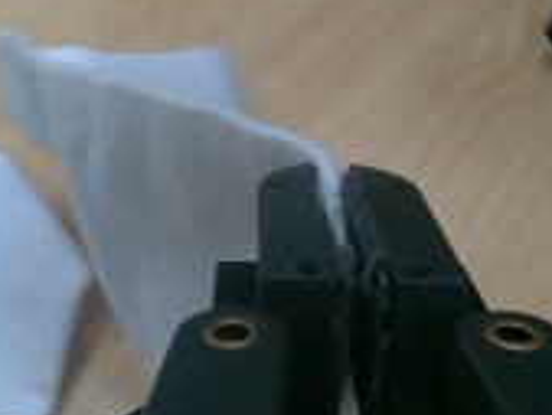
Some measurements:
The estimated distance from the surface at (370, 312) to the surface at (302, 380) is 0.5 inches.
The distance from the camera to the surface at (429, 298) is 3.3 inches.
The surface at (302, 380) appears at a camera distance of 3.3 inches.
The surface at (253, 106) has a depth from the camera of 11.9 inches.
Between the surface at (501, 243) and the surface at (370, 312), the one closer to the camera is the surface at (370, 312).
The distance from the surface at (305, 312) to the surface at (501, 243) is 7.8 inches.
